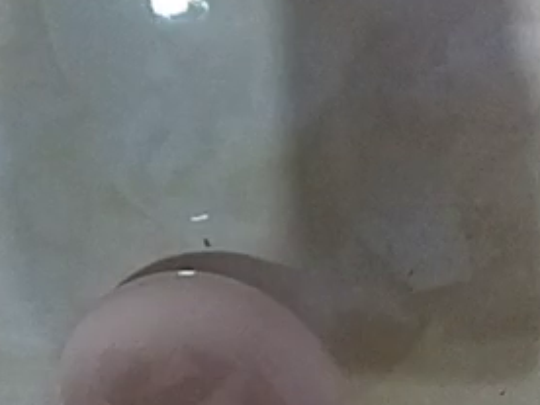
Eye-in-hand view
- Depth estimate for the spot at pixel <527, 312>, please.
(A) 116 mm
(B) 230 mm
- (A) 116 mm
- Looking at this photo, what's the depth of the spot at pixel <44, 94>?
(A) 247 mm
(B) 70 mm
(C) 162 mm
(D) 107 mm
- (D) 107 mm
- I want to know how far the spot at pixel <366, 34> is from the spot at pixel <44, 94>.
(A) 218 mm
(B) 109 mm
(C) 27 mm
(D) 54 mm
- (D) 54 mm
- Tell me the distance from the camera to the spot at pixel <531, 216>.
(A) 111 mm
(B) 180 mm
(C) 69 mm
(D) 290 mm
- (A) 111 mm
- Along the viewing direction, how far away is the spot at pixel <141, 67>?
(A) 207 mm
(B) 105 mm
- (B) 105 mm
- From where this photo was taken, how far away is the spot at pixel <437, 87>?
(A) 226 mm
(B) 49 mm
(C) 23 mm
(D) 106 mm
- (D) 106 mm
